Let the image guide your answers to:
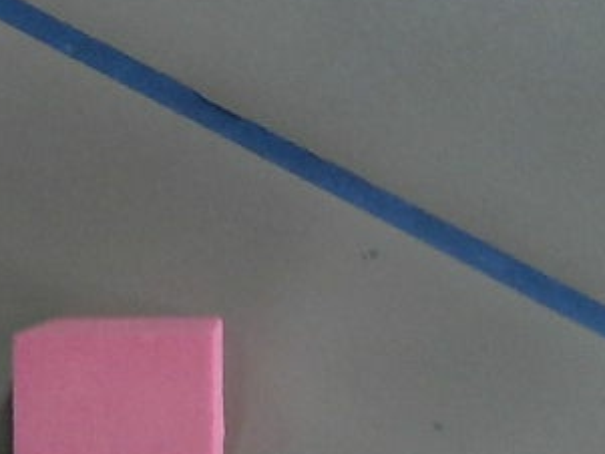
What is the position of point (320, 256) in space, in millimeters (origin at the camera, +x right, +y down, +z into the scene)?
(5, 9, 289)

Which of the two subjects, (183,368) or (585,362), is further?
(585,362)

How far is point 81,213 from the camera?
0.287m

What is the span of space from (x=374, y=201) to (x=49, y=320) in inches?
4.25

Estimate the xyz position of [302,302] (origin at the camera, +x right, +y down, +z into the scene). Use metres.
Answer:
(0.000, 0.023, 0.288)

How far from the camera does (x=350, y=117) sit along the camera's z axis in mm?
291

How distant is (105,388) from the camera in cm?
25.9

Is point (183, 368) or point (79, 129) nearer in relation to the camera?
point (183, 368)

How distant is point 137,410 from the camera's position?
0.259 metres

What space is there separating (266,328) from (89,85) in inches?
3.69

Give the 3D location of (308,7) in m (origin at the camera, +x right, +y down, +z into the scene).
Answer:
(0.002, -0.068, 0.291)

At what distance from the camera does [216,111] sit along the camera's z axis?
28.9 cm

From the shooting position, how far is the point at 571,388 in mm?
291

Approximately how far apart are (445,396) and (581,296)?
0.052 m

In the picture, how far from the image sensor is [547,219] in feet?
0.960

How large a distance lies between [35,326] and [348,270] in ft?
0.326

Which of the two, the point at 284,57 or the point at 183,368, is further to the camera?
the point at 284,57

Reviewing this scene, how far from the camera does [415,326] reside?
0.290m

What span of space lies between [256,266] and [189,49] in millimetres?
70

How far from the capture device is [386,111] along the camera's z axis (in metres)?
0.291

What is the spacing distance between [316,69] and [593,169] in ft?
0.296
